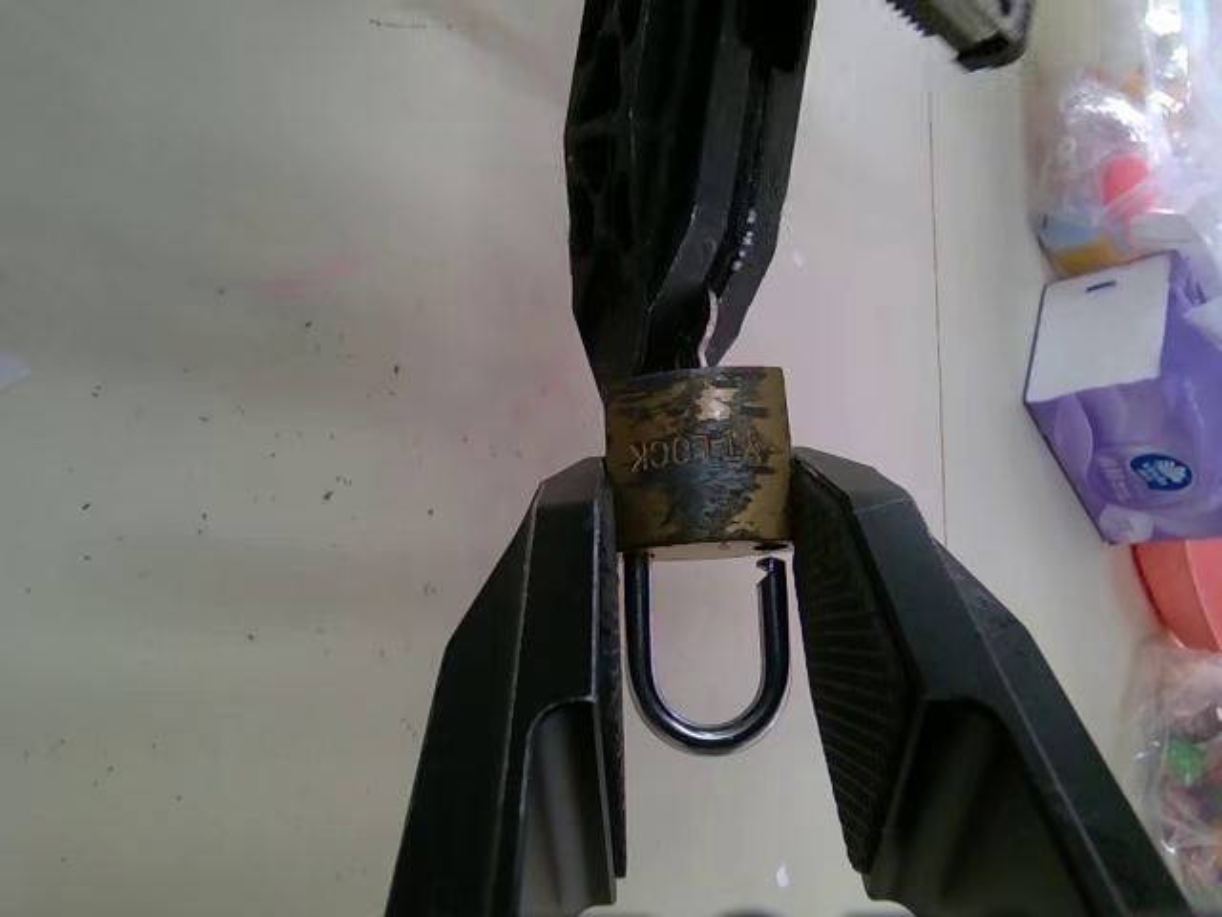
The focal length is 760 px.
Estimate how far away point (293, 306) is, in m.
0.137
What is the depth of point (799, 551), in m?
0.089
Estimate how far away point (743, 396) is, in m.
0.091
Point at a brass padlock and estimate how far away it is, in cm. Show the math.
Location: (697, 438)
Edges: (608, 463), (789, 463)
Apparent size = 789 - 608 = 181 px
Physical size ≈ 2.2 cm
Depth = focal length * physical size / apparent size = 760 * 2.2 / 181 = 9.2 cm
